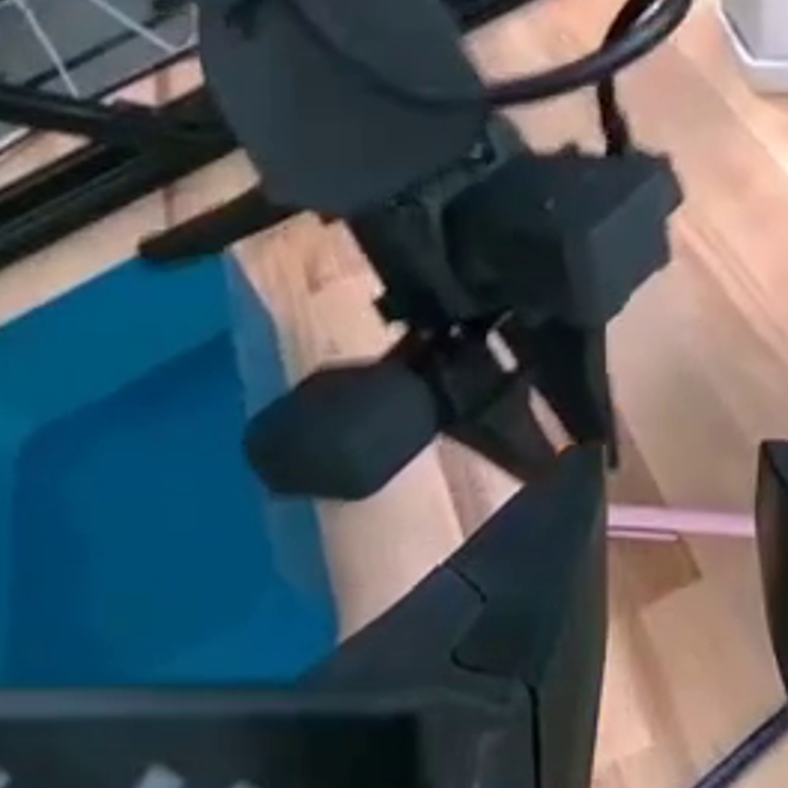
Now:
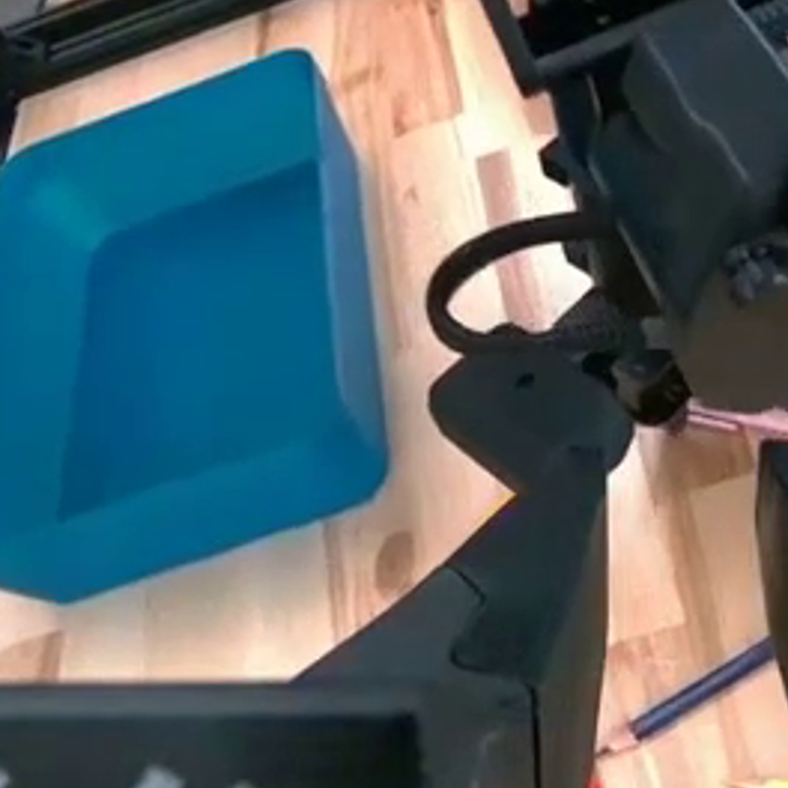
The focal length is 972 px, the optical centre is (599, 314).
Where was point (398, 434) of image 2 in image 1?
[345, 594]
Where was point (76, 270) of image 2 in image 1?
out of view
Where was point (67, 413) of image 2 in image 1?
[2, 625]
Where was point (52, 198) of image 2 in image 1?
out of view
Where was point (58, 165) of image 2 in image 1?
out of view
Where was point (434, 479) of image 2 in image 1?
hidden
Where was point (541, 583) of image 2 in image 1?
on the gripper
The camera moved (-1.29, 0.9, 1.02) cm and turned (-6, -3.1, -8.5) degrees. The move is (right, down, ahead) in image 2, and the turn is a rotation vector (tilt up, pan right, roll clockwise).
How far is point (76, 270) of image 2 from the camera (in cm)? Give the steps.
Same point in image 1: out of view, so can't triangulate
Estimated depth ≈ 55.2 cm
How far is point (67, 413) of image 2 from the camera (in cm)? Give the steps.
Same point in image 1: (2, 625)
Lens distortion: too large to triangulate
Estimated depth ≈ 49.7 cm
